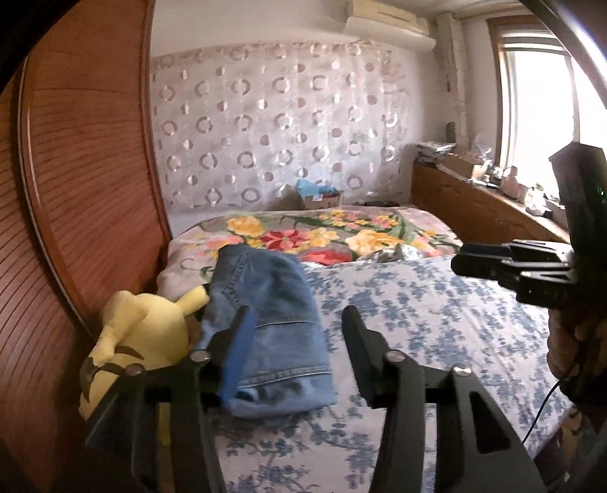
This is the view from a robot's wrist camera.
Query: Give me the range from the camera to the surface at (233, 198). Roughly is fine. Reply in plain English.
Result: Maybe 78 inches.
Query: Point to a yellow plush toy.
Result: (140, 334)
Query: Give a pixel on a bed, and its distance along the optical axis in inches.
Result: (417, 303), 14 inches
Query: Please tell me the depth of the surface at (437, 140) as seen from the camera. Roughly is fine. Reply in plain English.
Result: 74 inches from the camera.
